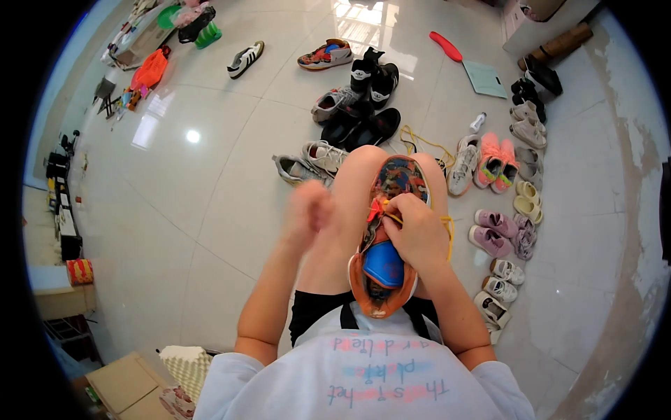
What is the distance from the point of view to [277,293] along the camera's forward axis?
313mm

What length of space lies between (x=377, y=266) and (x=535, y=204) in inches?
43.64

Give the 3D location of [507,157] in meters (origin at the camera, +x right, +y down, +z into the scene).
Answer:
(0.763, -0.262, 0.815)

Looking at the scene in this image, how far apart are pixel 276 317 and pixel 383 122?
76.2 cm

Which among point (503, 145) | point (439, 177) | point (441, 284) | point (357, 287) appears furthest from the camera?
point (503, 145)

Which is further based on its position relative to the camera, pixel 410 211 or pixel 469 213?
pixel 469 213

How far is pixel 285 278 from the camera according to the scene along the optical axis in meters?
0.318

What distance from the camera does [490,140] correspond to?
2.798 feet

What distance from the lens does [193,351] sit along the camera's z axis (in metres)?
0.611

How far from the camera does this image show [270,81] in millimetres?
971

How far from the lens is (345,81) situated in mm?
952

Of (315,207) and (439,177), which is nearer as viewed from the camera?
(315,207)

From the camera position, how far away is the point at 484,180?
836 millimetres

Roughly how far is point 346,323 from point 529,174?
1317mm

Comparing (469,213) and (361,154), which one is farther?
(469,213)

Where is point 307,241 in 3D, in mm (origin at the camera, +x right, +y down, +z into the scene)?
(-67, 48, 329)

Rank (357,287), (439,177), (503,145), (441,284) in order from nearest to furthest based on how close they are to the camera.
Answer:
(441,284) < (357,287) < (439,177) < (503,145)

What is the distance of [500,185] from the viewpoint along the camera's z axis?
33.48 inches

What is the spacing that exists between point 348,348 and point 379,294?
173 mm

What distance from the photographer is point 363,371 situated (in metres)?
0.219

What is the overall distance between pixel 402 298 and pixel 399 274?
41mm

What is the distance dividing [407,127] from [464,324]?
86.2 cm

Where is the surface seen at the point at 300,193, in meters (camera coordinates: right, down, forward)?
(-0.076, -0.028, 0.319)
